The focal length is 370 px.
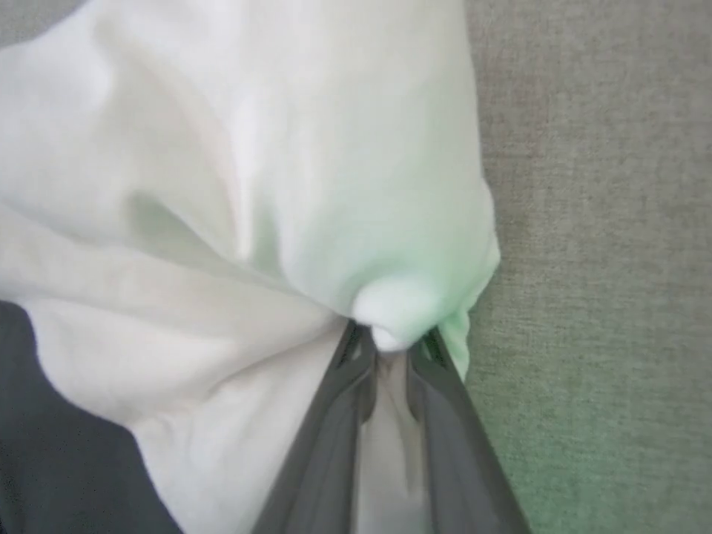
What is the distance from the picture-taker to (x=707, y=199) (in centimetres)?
9.1

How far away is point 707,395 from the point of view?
8.4 centimetres

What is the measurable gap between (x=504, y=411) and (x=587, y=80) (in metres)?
0.102

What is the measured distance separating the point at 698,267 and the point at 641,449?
0.167 feet

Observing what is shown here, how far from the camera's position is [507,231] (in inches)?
4.06

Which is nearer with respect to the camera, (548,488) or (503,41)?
(548,488)

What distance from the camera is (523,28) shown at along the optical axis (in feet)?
0.370

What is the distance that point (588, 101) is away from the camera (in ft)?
0.338

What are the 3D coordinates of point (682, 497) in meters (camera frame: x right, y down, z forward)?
(0.083, 0.059, 0.083)

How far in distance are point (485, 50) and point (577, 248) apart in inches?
2.78

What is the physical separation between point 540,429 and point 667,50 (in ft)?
0.394

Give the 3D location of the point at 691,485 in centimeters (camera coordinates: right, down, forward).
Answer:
(8.5, 5.6, 8.3)

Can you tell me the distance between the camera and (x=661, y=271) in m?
0.091

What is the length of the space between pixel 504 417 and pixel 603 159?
0.079m

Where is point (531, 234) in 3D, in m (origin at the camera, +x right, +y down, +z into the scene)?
(0.050, -0.009, 0.101)

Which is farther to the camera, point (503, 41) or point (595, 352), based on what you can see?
point (503, 41)

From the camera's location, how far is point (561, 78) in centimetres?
10.7

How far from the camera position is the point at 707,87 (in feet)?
0.313

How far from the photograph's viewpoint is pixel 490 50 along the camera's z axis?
0.374 ft

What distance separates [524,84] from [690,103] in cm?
4.8
